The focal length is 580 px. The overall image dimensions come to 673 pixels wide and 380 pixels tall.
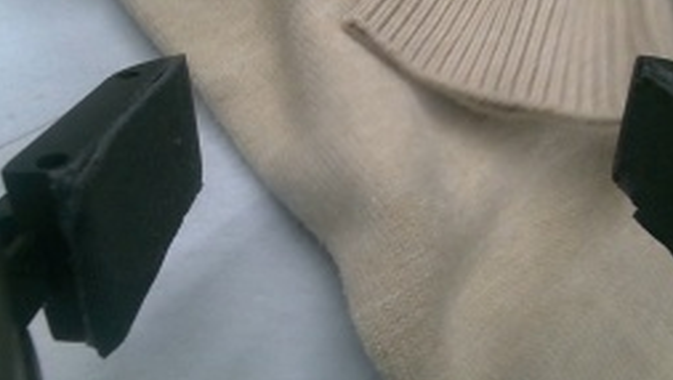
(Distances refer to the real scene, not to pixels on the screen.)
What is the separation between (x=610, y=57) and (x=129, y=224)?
0.384 feet

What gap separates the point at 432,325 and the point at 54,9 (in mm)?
119

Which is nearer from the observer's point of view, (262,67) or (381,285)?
(381,285)

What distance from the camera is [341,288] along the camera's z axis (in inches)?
5.07

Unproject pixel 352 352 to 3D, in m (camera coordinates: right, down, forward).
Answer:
(0.004, 0.034, 0.124)

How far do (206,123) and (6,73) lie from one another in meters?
0.048

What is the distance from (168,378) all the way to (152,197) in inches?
1.78

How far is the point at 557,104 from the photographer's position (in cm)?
13.1

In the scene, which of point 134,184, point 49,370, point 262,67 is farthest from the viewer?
point 262,67

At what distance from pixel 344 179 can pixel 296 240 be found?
1.8 centimetres

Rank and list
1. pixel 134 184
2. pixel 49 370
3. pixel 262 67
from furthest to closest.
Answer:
pixel 262 67 > pixel 49 370 > pixel 134 184

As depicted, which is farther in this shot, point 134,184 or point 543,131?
point 543,131

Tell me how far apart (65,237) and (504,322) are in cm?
8.8

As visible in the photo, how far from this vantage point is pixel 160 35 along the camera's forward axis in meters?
0.141

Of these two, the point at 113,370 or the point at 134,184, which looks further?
the point at 113,370

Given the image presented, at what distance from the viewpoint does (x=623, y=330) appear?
0.127m

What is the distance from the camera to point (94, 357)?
11.8 cm

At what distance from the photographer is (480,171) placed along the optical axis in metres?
0.135

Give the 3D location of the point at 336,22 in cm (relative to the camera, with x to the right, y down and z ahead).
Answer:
(0.0, -4.2, 14.2)

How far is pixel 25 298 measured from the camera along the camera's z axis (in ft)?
0.242

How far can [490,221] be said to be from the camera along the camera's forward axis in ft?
0.432

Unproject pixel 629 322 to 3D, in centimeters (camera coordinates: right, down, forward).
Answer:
(6.6, 3.0, 12.7)

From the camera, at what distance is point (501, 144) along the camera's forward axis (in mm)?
134
